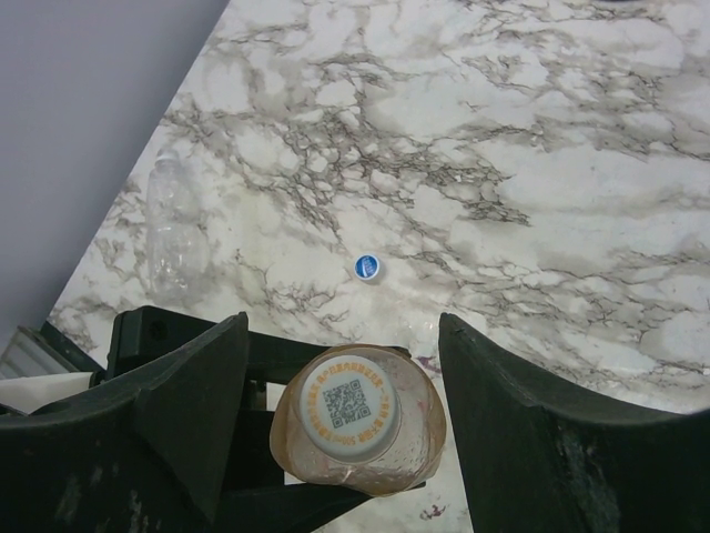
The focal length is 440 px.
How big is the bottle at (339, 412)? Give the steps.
True size ≈ 6.7 cm
Edges: (279, 400), (445, 435)
Size in pixels = √((445 − 279)² + (435 − 400)²) = 170 px
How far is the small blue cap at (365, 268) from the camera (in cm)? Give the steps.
True size ≈ 2.8 cm
Edges: (358, 276), (377, 257)
Size in pixels = √((377 − 358)² + (276 − 257)²) = 27 px
Depth = focal length × true size ÷ size in pixels = 440 × 2.8 ÷ 27 = 45.6 cm
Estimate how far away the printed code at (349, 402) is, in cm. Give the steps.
True size ≈ 1.1 cm
Edges: (328, 410), (364, 397)
Size in pixels = √((364 − 328)² + (410 − 397)²) = 38 px
Depth = focal length × true size ÷ size in pixels = 440 × 1.1 ÷ 38 = 12.7 cm
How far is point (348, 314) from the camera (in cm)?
47.3
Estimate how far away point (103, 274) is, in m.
0.614
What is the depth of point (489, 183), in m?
0.458
